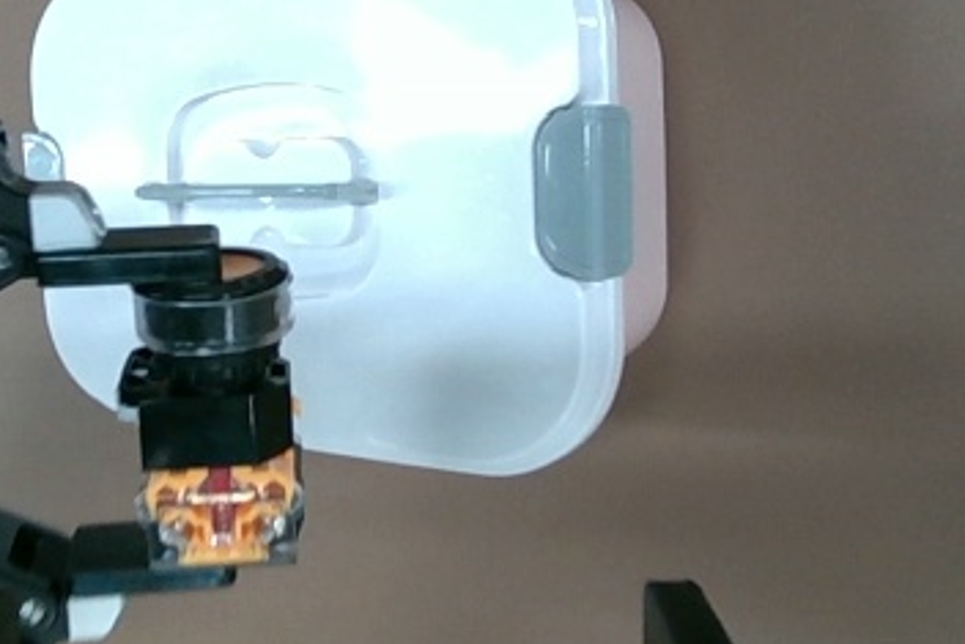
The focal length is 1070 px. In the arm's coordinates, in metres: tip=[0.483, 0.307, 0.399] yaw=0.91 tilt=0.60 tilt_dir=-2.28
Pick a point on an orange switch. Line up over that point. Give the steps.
Orange switch: pixel (217, 420)
Going straight down, the gripper lands at: (857, 278)
Gap right in the picture ≈ -0.052 m
Gap up in the picture ≈ 0.014 m, ignoring height (the point only appears below the landing spot because of the viewpoint)
Picture right, in the arm's axes = (cos(yaw), sin(yaw)) = (cos(0.91), sin(0.91)) = (0.614, 0.790)
Picture up, in the arm's axes = (-sin(yaw), cos(yaw)) = (-0.790, 0.614)
Move = gap right × picture right + gap up × picture up = -0.052 × (0.614, 0.790) + 0.014 × (-0.790, 0.614) = (-0.043, -0.032) m
New position = tip + move = (0.483, 0.307) + (-0.043, -0.032) = (0.440, 0.275) m
Distance to move = √((-0.043)² + (-0.032)²) = 0.054 m
Already lined up (within 0.02 m)? 0.054 ≥ 0.02, so no
